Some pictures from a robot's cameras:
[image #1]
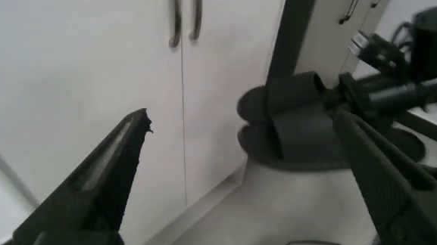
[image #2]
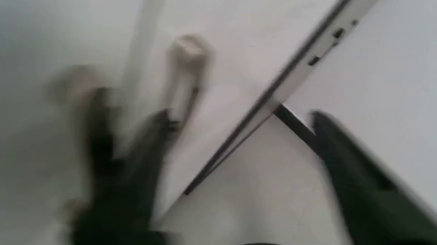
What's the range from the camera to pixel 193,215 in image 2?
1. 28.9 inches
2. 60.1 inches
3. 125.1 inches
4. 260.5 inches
1. 28.9 inches
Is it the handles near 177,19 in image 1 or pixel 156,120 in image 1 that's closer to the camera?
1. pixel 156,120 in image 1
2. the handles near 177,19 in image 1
2. the handles near 177,19 in image 1
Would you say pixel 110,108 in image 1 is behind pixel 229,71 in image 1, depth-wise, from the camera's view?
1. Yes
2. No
2. No
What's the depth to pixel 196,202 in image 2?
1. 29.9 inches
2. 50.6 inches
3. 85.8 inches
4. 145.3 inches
1. 29.9 inches
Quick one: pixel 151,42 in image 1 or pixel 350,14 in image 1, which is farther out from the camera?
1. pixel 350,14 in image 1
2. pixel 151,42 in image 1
1. pixel 350,14 in image 1
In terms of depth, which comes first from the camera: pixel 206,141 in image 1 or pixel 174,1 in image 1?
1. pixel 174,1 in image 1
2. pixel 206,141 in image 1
1. pixel 174,1 in image 1
